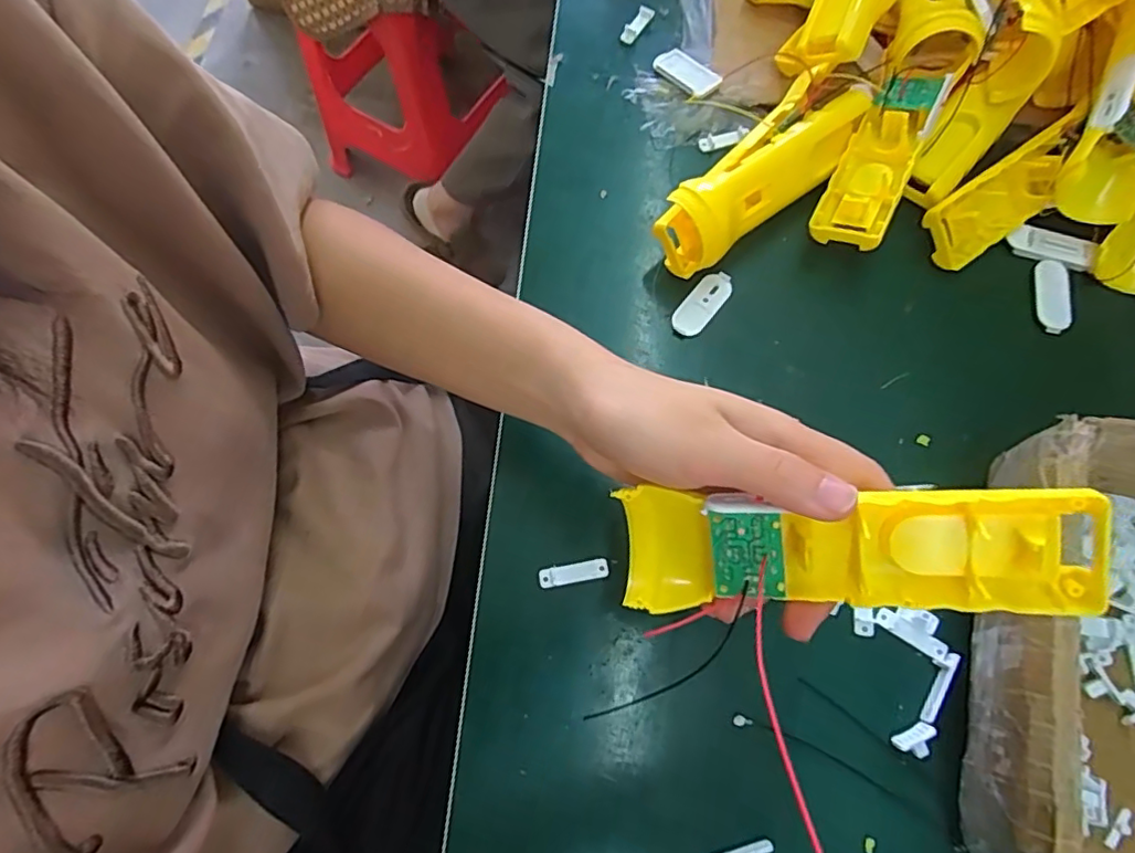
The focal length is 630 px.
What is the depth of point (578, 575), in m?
0.34
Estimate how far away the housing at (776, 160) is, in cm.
39.7
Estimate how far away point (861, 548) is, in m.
0.22
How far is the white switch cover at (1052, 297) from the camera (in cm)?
39.2
